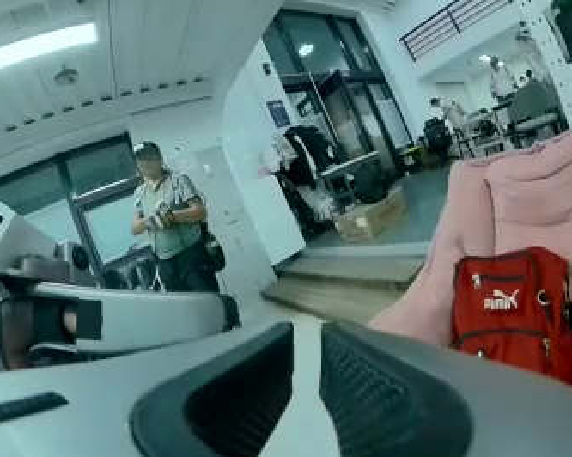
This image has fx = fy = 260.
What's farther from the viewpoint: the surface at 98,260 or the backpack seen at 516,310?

The surface at 98,260 sits farther back.

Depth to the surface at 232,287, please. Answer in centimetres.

Its depth is about 273.3 cm.

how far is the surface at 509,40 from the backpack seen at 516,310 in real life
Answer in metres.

Best guess: 5.971 m.

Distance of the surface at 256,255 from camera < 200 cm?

no

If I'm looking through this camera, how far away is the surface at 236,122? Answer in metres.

3.161 m or so.

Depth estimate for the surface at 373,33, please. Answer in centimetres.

I'd estimate 430.9 cm.

